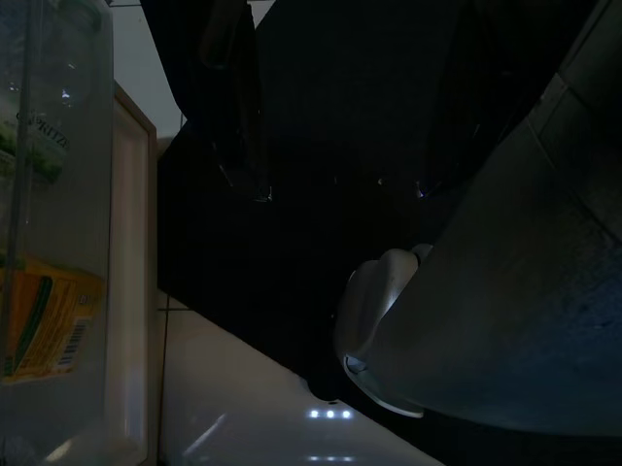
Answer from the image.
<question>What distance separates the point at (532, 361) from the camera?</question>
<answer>around 13.0 cm</answer>
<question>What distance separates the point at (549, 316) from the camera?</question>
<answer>around 11.6 cm</answer>
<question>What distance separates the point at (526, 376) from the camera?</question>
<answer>around 13.5 cm</answer>
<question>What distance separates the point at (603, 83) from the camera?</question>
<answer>around 7.4 cm</answer>
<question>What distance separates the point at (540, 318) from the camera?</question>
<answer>around 11.9 cm</answer>
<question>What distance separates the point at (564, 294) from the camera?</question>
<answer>around 10.9 cm</answer>
